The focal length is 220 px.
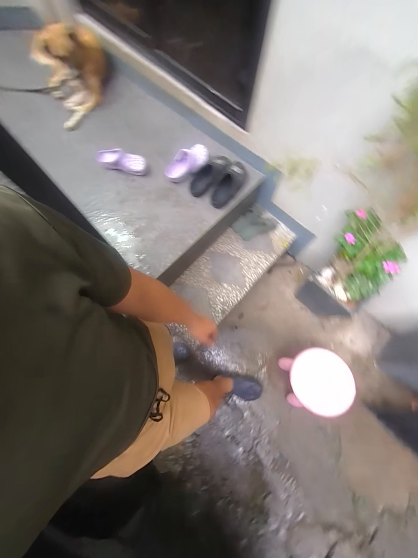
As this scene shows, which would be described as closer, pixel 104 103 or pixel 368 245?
pixel 368 245

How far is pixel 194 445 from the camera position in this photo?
120.7 cm

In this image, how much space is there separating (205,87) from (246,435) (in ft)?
5.91

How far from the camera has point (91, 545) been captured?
576 millimetres

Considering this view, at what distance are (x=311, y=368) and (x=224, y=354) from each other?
50.3 centimetres

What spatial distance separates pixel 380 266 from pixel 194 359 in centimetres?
107.7

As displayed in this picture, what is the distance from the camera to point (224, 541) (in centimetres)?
107.3

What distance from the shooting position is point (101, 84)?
1.24 meters

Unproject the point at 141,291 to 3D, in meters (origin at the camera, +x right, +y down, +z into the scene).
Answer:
(-0.130, 0.024, 0.419)

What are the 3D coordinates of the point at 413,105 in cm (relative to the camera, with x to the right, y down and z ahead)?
(55.6, -47.3, 59.4)

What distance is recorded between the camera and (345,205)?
37.73 inches

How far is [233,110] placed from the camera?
1041 mm

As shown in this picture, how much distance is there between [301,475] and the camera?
113.3 centimetres

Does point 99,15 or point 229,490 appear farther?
point 99,15

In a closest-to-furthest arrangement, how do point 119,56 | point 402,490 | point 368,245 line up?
point 368,245 < point 402,490 < point 119,56

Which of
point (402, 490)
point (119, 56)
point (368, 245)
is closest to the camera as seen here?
point (368, 245)

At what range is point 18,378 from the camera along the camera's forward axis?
0.19m

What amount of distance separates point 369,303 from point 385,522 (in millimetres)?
1036

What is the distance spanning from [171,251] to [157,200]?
0.939 feet

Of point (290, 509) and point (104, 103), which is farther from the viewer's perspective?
point (104, 103)

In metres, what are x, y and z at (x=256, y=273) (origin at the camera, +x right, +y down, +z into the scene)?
(0.272, -0.034, 1.255)

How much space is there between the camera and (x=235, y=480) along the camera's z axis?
114.3cm

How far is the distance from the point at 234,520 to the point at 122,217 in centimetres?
161.2
